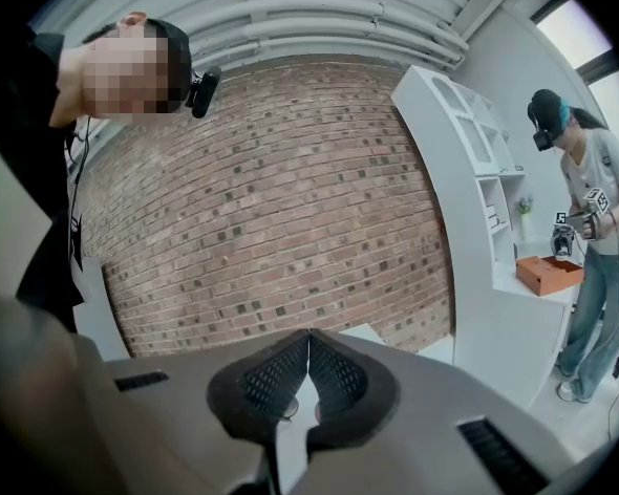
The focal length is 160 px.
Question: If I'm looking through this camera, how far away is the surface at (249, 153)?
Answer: 702 mm

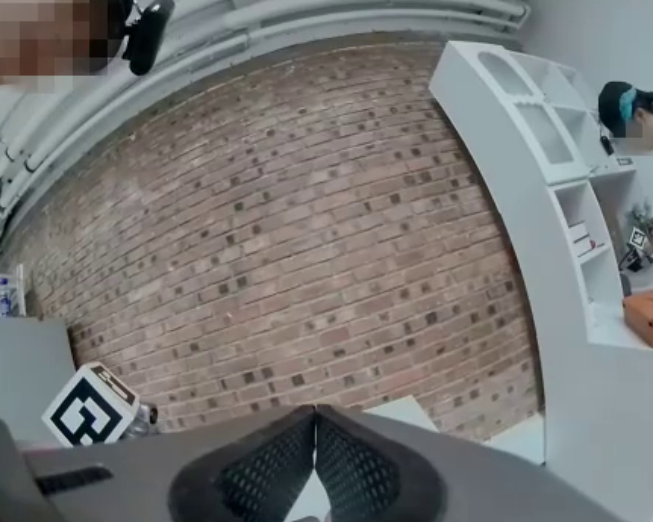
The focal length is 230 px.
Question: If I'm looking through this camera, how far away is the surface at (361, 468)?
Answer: 61 mm

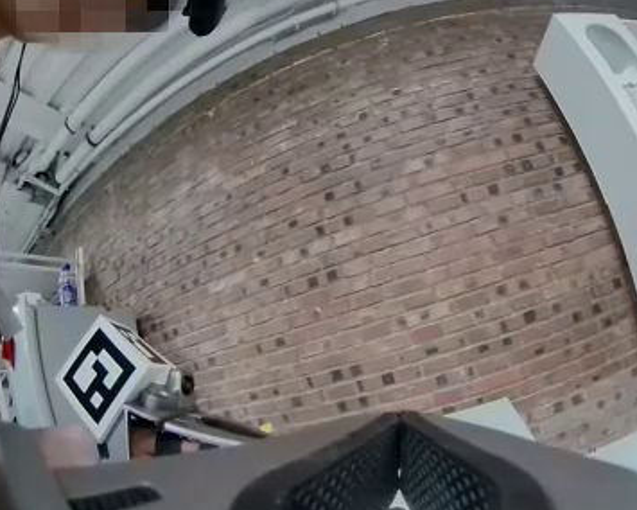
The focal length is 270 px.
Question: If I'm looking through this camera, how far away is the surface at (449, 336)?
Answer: 796 mm

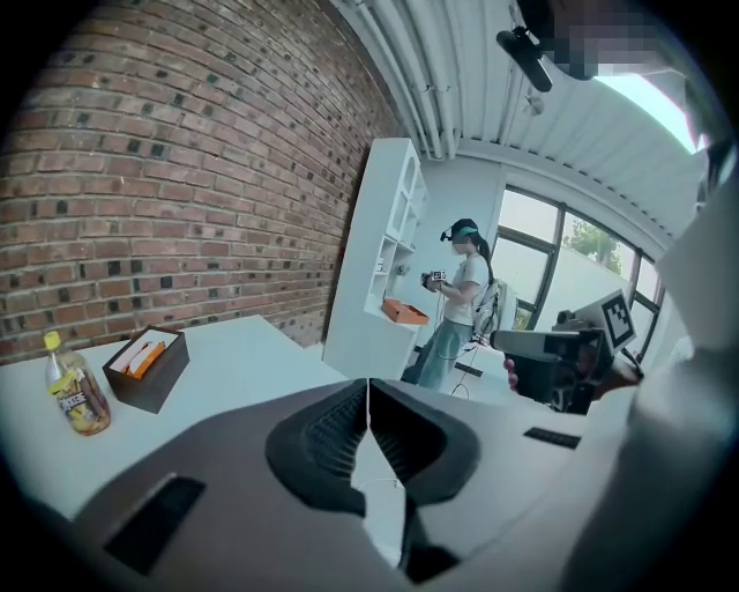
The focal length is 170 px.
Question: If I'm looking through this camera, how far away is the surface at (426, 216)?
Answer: 2029 mm

